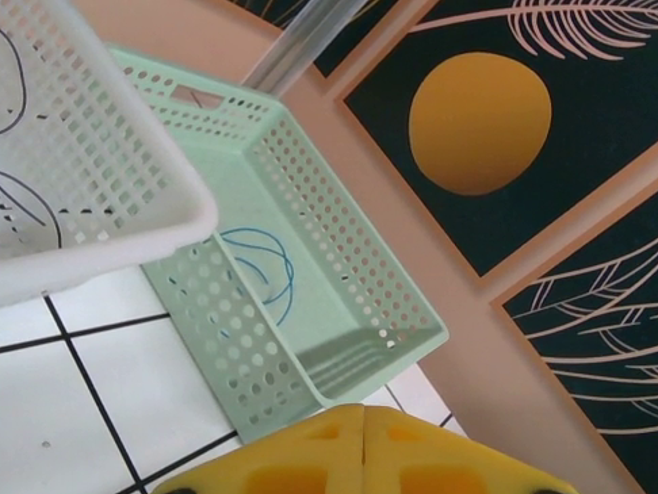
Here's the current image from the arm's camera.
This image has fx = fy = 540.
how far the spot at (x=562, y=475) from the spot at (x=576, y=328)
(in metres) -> 0.178
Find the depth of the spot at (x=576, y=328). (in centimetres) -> 60.6
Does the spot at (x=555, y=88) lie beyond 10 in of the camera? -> yes
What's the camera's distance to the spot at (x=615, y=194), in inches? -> 22.8
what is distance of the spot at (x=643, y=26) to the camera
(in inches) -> 21.9
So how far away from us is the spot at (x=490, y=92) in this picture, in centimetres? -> 64.4
